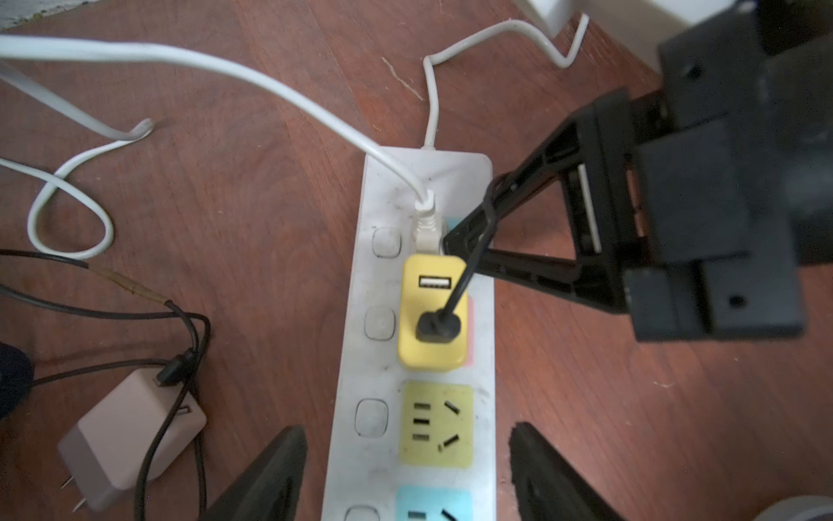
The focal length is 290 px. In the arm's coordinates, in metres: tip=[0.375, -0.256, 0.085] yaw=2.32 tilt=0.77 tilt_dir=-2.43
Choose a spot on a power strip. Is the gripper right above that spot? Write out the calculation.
Power strip: pixel (374, 370)
Where the gripper would land: (410, 405)
Offset right in the picture ≈ -0.018 m
Offset up in the picture ≈ 0.015 m
Picture right, in the arm's axes = (cos(yaw), sin(yaw)) = (cos(2.32), sin(2.32)) = (-0.681, 0.732)
Picture up, in the arm's axes = (-sin(yaw), cos(yaw)) = (-0.732, -0.681)
Move = offset right * picture right + offset up * picture up = -0.018 * (-0.681, 0.732) + 0.015 * (-0.732, -0.681) = (0.001, -0.023) m
New position = tip + move = (0.375, -0.256) + (0.001, -0.023) = (0.376, -0.279) m
Length of the move = sqrt(0.001^2 + (-0.023)^2) = 0.023 m
Lined up (within 0.02 m)? 0.023 >= 0.02, so no
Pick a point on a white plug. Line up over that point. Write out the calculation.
White plug: pixel (426, 220)
Where the gripper would land: (410, 405)
Offset right in the picture ≈ 0.008 m
Offset up in the picture ≈ 0.081 m
Picture right, in the arm's axes = (cos(yaw), sin(yaw)) = (cos(2.32), sin(2.32)) = (-0.681, 0.732)
Picture up, in the arm's axes = (-sin(yaw), cos(yaw)) = (-0.732, -0.681)
Move = offset right * picture right + offset up * picture up = 0.008 * (-0.681, 0.732) + 0.081 * (-0.732, -0.681) = (-0.065, -0.049) m
New position = tip + move = (0.375, -0.256) + (-0.065, -0.049) = (0.310, -0.305) m
Length of the move = sqrt((-0.065)^2 + (-0.049)^2) = 0.081 m
Lined up before the move (within 0.02 m)? 0.081 >= 0.02, so no
